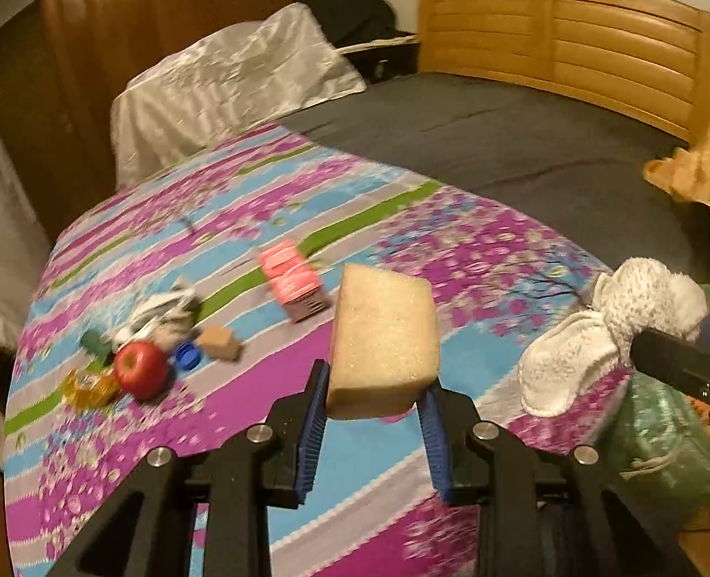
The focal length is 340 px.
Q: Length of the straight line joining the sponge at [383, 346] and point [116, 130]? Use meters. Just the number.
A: 1.723
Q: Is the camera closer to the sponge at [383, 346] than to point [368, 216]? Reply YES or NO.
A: YES
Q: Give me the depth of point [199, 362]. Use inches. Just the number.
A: 15.7
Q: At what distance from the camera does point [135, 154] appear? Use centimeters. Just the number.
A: 123.4
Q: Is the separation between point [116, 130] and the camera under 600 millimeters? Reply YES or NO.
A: NO
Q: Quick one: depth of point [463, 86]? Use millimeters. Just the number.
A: 1216
